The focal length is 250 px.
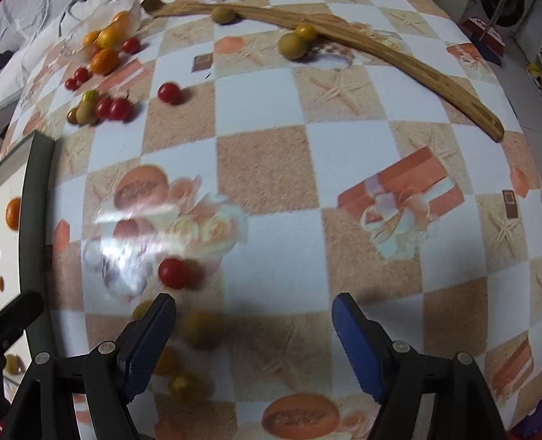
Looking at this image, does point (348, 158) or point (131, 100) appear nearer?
point (348, 158)

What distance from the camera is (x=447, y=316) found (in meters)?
0.132

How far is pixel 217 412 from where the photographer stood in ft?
0.435

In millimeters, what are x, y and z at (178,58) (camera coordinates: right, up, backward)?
(-91, 168, -202)

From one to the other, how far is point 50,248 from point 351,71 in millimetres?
329

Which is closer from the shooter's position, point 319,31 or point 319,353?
point 319,353

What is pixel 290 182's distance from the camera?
0.162m

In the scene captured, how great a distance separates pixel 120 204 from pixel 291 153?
138 mm

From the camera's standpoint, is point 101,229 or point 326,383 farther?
point 101,229

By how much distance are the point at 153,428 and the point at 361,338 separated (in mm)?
187

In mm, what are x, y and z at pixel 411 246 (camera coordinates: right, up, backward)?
(94, -16, -146)

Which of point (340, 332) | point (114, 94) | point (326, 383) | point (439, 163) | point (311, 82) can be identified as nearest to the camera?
point (340, 332)

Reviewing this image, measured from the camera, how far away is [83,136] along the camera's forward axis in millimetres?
196

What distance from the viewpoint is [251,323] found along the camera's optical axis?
14.6 centimetres

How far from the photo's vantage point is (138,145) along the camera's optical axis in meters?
0.182

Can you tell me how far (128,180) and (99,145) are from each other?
65 millimetres

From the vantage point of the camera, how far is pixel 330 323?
0.142 meters

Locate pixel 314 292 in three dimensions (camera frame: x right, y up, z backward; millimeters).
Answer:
(27, -44, -147)

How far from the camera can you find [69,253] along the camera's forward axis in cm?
16.9

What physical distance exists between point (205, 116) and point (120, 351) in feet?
0.569

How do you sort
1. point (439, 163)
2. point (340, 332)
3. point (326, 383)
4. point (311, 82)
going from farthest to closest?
point (311, 82), point (439, 163), point (326, 383), point (340, 332)

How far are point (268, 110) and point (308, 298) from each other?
0.137m

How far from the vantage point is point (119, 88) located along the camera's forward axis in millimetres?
204
